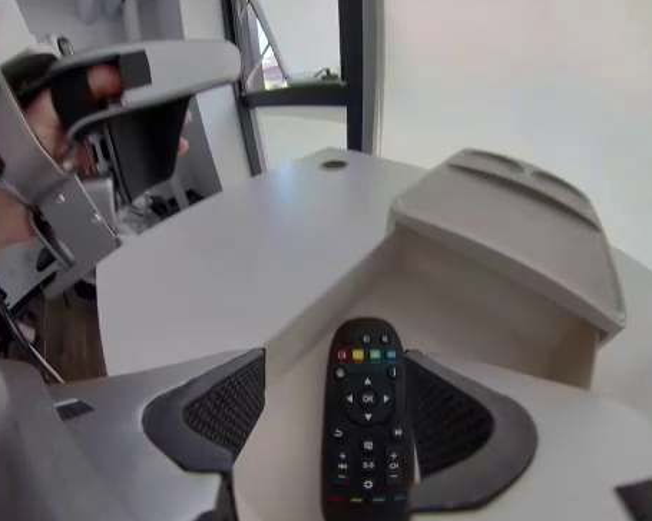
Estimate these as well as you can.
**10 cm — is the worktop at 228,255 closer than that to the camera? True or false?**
false

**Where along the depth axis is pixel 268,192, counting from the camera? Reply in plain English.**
Approximately 37.7 cm.

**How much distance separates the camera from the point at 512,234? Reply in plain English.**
12.3 cm or so.

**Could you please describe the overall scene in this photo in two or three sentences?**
A gripper with dark, textured pads is positioned around a black remote control, with an open, light-coloured container just behind it. The container rests on a pale table with a round dark hole in its top, next to a plain white wall and a dark-framed window. At the upper left, a hand is holding another grey device.

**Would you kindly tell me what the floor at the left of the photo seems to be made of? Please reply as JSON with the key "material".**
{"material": "wood"}

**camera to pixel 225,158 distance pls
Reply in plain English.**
Maybe 126.9 cm.

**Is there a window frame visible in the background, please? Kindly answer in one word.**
Yes

